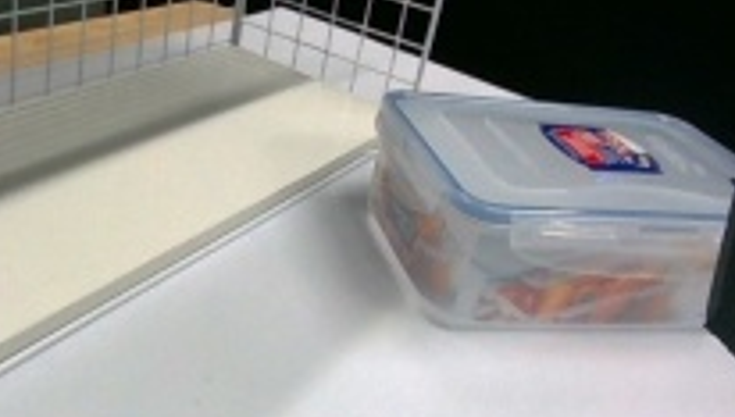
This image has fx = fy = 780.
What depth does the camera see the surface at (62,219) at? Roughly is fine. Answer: 13 inches
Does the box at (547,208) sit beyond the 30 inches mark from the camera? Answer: no
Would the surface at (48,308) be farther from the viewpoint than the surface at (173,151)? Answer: no
